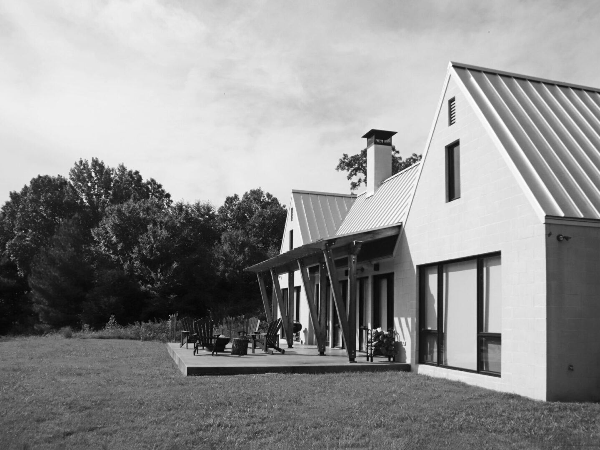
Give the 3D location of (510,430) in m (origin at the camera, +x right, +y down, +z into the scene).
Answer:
(2.47, 2.42, 6.67)

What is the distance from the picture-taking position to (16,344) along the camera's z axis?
71.1ft

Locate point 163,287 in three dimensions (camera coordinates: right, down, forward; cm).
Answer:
(-814, 373, 3378)

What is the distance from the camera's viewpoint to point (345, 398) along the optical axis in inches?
339

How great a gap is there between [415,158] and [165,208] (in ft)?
58.9

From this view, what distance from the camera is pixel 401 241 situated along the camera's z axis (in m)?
13.5

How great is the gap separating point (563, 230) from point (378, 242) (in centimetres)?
642

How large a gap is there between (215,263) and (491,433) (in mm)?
30914

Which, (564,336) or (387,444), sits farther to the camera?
(564,336)

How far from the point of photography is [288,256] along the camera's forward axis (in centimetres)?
1530

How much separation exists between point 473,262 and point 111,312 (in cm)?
2620

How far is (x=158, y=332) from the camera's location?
84.8ft

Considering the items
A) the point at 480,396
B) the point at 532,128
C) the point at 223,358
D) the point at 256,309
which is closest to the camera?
the point at 480,396

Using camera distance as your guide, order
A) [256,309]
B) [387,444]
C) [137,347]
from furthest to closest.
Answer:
[256,309] > [137,347] > [387,444]

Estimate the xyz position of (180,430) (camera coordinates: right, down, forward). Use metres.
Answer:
(-1.40, 2.42, 6.68)

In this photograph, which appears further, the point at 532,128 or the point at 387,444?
the point at 532,128

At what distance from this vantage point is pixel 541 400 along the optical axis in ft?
26.9

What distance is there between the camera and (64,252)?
114 feet

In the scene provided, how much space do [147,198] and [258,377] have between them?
3970 centimetres

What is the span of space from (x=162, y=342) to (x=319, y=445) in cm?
1897

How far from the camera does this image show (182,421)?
23.1ft

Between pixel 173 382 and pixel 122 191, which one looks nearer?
pixel 173 382

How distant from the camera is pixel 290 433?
6613 mm
